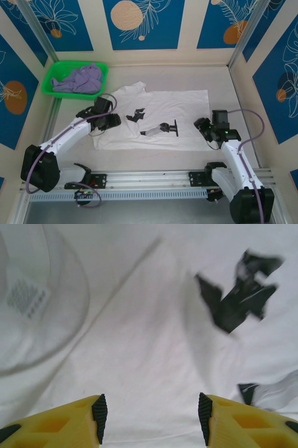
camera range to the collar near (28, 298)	0.146 meters
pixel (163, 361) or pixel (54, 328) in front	pixel (54, 328)
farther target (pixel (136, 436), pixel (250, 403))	pixel (250, 403)
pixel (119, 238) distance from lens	0.160 meters
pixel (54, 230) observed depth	0.145 meters
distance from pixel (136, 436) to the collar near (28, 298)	0.161 meters
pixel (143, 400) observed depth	0.182 meters
